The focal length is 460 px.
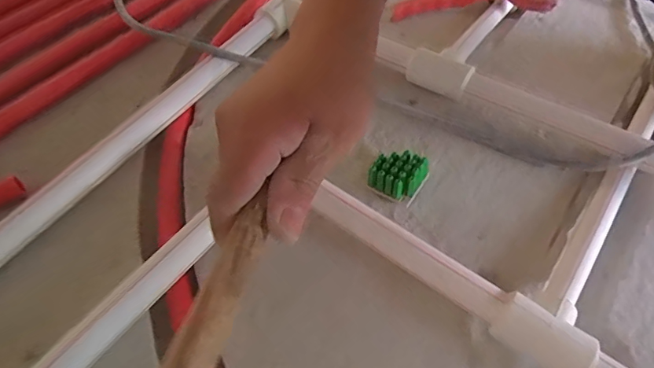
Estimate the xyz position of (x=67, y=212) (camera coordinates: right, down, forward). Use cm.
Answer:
(-21.3, 2.4, 37.5)

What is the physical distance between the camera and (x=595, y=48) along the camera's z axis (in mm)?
510

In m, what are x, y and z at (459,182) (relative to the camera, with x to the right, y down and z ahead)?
(0.116, -0.001, 0.400)

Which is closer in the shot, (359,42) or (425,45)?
(359,42)

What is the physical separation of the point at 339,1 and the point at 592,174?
27.3cm

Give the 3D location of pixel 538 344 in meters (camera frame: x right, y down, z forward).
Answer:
(0.137, 0.104, 0.296)

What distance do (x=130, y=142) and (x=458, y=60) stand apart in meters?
0.33

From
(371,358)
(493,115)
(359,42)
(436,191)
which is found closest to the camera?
(359,42)

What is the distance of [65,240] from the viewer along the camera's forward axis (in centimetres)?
36.6

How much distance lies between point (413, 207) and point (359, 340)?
121mm

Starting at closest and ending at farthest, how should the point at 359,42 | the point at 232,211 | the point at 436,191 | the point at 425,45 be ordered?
the point at 232,211 → the point at 359,42 → the point at 436,191 → the point at 425,45

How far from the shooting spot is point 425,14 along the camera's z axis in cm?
51.9

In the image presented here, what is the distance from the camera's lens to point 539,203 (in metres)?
0.39

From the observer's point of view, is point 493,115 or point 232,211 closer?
point 232,211

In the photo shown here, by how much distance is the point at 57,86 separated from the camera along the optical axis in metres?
0.47

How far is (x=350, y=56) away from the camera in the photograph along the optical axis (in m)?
0.27

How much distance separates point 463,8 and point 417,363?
0.41 meters

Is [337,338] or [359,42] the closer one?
[359,42]

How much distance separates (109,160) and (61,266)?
95 mm

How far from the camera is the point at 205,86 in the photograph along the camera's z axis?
1.475ft

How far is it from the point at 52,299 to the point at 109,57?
0.896ft

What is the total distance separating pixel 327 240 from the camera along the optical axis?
35.3cm

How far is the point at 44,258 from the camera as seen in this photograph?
35.5 centimetres
